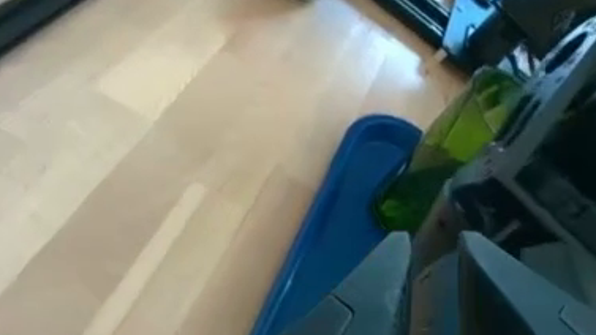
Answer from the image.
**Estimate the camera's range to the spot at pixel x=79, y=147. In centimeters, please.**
Approximately 36.8 cm.

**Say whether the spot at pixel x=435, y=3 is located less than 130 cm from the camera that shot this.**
Yes.

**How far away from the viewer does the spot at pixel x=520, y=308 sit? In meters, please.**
I'd estimate 0.066 m.

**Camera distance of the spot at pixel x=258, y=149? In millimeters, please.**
436 mm.

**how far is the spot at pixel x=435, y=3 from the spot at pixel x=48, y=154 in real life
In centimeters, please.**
52.2 cm or so.

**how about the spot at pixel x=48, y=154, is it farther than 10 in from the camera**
Yes.

